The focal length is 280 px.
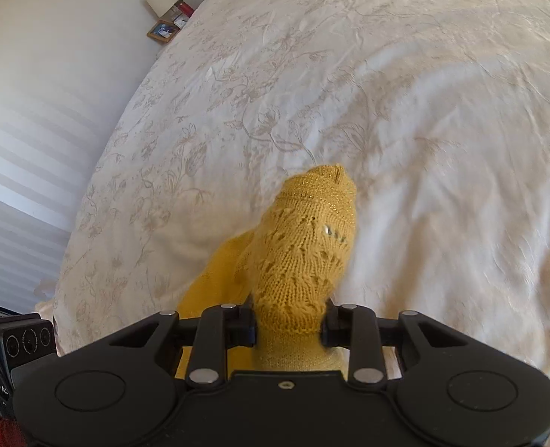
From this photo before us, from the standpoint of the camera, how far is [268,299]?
0.368 ft

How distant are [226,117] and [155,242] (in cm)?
23.4

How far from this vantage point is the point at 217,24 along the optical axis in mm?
751

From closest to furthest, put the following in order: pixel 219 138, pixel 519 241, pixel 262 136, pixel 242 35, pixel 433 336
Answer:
pixel 433 336 < pixel 519 241 < pixel 262 136 < pixel 219 138 < pixel 242 35

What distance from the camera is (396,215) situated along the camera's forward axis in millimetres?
219

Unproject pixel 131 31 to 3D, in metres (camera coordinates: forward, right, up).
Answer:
(1.353, -0.974, 1.276)

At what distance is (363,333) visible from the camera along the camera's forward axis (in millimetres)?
77

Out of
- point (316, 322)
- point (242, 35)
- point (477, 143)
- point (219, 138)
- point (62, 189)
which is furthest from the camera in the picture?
point (62, 189)

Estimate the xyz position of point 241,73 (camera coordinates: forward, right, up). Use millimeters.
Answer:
(473, -65, 282)

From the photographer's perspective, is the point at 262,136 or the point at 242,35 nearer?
the point at 262,136

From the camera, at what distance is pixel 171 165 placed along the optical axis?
47.7cm

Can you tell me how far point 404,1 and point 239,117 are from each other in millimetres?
335

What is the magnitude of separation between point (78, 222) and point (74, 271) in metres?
0.169

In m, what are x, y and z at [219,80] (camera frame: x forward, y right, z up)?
(0.515, -0.116, 0.292)

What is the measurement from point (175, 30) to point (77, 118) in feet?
2.777

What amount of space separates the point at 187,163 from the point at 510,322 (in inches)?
18.51

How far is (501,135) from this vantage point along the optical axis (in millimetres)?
176

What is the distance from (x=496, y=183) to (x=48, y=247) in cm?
170.5

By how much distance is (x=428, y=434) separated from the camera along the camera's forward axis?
0.034 meters

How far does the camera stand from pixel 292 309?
0.357ft

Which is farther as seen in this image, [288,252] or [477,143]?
[477,143]

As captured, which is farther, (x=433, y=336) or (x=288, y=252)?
(x=288, y=252)

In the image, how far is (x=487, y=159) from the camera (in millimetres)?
182
